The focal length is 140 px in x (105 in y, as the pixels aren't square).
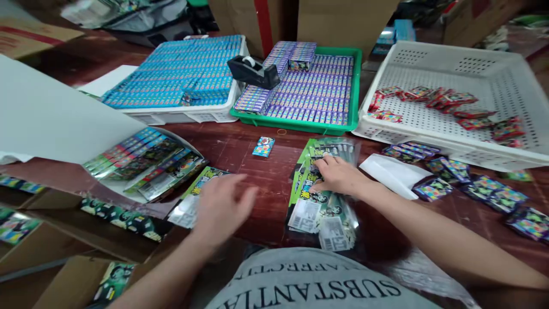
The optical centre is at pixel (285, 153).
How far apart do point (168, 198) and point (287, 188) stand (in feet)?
1.096

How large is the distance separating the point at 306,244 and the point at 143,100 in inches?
27.63

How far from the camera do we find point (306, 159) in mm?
402

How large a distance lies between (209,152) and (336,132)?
1.324 ft

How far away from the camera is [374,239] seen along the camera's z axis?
307 millimetres

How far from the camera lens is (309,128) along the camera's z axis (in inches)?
16.32

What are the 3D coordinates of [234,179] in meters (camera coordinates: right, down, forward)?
(-0.097, 0.066, 0.261)

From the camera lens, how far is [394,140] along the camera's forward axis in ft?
1.311

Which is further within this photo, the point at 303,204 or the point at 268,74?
the point at 268,74

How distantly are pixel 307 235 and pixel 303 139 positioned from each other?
34.2cm

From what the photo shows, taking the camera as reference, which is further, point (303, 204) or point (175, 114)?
point (175, 114)

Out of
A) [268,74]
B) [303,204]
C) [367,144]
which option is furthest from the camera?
[367,144]

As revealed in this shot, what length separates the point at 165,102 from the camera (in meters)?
0.415

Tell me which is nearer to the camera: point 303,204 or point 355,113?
point 303,204

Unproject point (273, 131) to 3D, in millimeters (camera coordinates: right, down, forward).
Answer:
(-38, -100, 467)

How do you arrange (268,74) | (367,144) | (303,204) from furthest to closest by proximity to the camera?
(367,144), (268,74), (303,204)

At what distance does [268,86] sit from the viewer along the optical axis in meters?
0.418

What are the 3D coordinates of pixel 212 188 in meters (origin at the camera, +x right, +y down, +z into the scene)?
(-0.125, 0.081, 0.237)

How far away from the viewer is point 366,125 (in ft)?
1.273

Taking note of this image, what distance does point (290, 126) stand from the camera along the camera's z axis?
420 millimetres

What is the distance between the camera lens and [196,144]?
45.4cm

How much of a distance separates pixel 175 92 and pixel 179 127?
149 mm

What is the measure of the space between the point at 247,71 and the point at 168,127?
0.379 meters
